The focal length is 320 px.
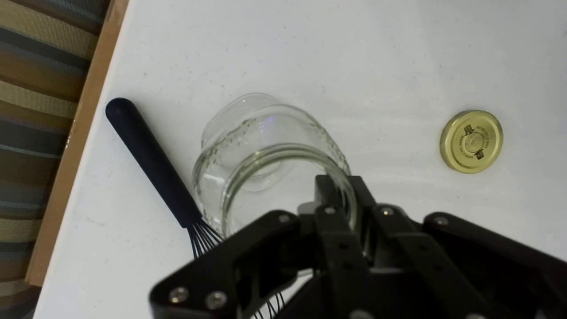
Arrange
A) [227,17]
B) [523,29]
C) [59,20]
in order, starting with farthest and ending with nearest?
1. [523,29]
2. [59,20]
3. [227,17]

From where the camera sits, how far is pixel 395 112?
1.055 ft

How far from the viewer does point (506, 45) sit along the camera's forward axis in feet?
1.07

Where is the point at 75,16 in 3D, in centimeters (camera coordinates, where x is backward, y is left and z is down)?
(-30.7, 19.7, -13.7)

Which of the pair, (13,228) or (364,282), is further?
(13,228)

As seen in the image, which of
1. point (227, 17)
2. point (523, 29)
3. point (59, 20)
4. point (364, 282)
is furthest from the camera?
point (523, 29)

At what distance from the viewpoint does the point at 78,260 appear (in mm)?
298

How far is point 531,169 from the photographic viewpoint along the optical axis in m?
0.36

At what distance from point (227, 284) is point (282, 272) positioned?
0.124 ft

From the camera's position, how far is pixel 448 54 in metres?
0.32

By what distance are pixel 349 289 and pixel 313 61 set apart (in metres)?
0.25

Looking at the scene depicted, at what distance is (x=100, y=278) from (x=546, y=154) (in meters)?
0.48

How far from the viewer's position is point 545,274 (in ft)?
0.31

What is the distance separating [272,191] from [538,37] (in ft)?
1.02

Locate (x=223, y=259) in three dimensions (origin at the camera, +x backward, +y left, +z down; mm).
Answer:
(-96, 18, 29)

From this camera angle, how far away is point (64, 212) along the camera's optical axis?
305 mm

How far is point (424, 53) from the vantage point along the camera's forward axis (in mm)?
315

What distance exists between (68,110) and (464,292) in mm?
365

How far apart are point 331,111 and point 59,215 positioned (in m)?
0.28

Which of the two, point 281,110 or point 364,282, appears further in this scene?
point 281,110

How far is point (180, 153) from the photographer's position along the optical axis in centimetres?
29.5

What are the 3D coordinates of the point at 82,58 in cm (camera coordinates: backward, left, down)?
(-31.8, 19.7, -10.0)

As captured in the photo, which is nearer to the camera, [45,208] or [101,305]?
[101,305]
